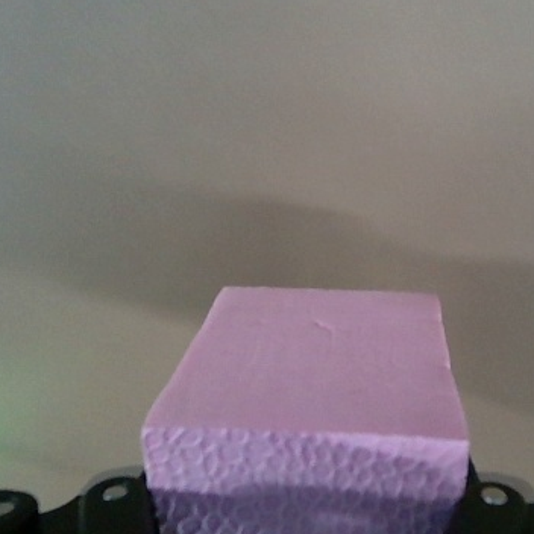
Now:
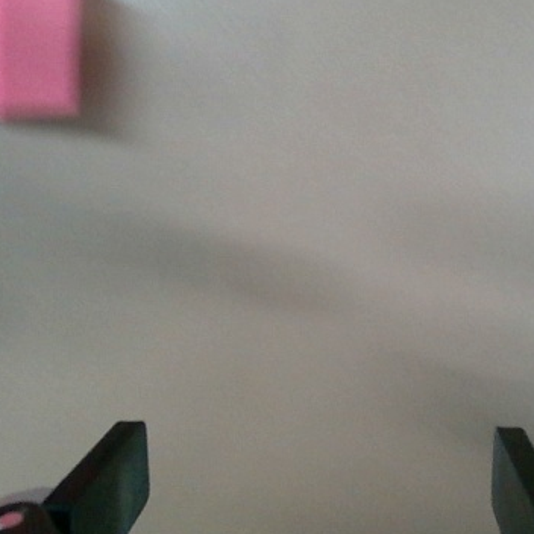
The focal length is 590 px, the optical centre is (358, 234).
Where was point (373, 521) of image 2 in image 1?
[357, 90]
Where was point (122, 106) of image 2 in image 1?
out of view
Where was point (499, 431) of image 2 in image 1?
on the gripper
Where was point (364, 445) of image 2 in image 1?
out of view
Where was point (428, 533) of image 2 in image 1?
[437, 103]
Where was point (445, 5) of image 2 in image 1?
out of view
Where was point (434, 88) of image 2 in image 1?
out of view
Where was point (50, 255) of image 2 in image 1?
out of view
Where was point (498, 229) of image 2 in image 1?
out of view
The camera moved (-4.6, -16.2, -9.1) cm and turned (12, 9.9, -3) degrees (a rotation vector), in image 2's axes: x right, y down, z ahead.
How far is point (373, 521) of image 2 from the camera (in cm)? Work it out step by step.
Same point in image 1: (357, 90)
Lens distortion: small
Without the rotation = (357, 90) rotated by (-12, -9.9, 3) degrees = (259, 213)
Disparity in y = 213 - 521 = -308 px
Pixels from centre = 213 - 234 = -21 px
Depth = (focal length * move down - pixels from centre * move ahead) / disparity = (590 * (-16.2) - (-21) * (-9.1)) / (-308) = (-9558 - 191.1) / (-308) = -9749.1 / (-308) = 31.7 cm
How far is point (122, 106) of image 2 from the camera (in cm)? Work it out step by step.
Same point in image 1: out of view, so can't triangulate
Estimated depth ≈ 27.2 cm
